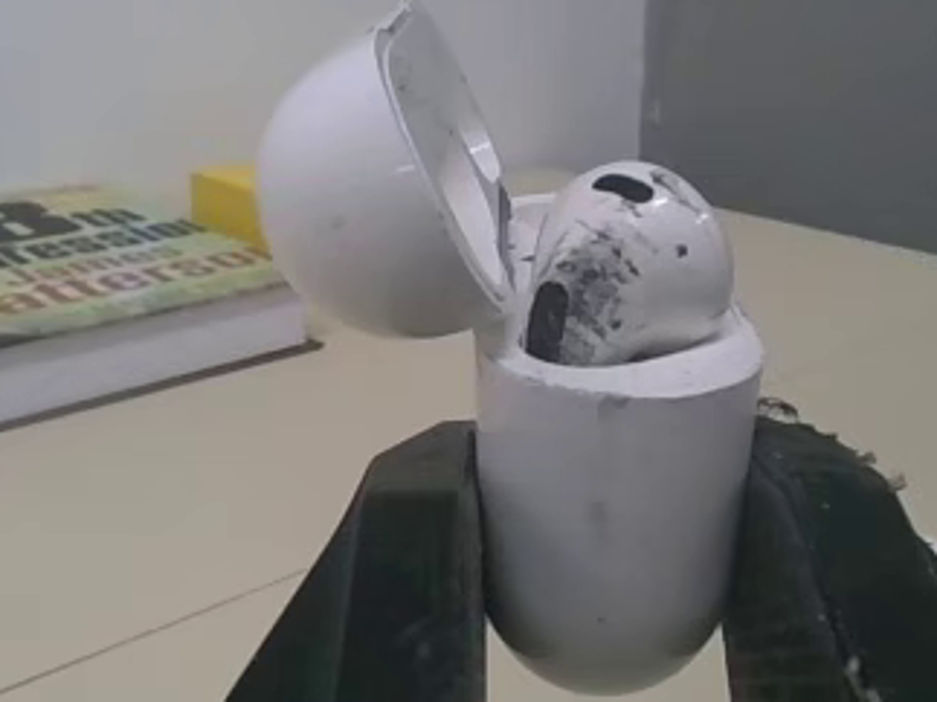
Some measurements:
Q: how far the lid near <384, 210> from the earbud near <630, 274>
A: About 1.7 cm
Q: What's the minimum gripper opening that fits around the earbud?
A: About 1.3 cm
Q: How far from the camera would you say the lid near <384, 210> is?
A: About 7.1 cm
